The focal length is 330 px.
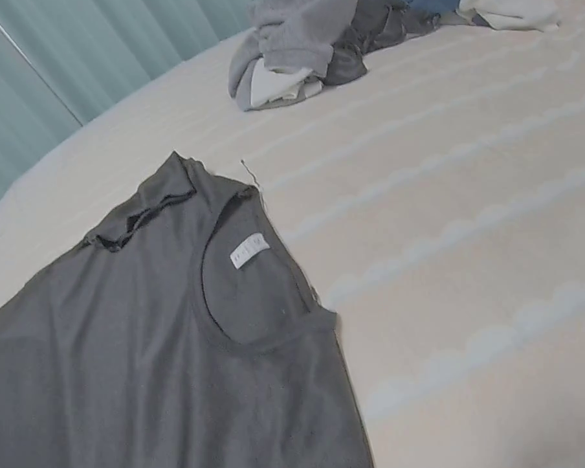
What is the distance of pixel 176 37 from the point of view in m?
1.427

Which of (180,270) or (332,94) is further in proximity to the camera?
(332,94)

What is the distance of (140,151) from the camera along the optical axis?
0.586 m

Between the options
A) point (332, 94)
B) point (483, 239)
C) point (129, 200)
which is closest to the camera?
point (483, 239)

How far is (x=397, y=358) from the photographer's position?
6.58 inches

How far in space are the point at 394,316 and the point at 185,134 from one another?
18.66 inches

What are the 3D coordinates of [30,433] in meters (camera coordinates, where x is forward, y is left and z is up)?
(0.199, 0.229, -0.160)

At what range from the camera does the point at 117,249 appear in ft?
1.137

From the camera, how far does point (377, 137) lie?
33.1 cm

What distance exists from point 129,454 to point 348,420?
0.144 m

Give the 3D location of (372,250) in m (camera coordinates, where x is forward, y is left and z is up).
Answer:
(0.230, -0.054, -0.010)

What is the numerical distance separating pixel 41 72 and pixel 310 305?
182.8 cm

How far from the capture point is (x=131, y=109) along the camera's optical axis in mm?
952

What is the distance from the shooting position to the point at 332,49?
17.43 inches

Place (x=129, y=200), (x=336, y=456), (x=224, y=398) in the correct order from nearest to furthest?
1. (x=336, y=456)
2. (x=224, y=398)
3. (x=129, y=200)

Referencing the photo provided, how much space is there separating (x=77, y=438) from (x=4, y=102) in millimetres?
1900

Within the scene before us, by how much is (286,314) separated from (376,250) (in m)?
0.077

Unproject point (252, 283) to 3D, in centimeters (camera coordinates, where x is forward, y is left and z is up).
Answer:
(23.3, 2.8, -3.4)

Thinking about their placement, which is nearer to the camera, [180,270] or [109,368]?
[109,368]

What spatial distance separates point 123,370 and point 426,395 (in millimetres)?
210

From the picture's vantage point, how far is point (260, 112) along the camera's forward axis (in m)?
0.484

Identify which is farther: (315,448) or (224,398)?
(224,398)

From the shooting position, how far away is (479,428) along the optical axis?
128 millimetres
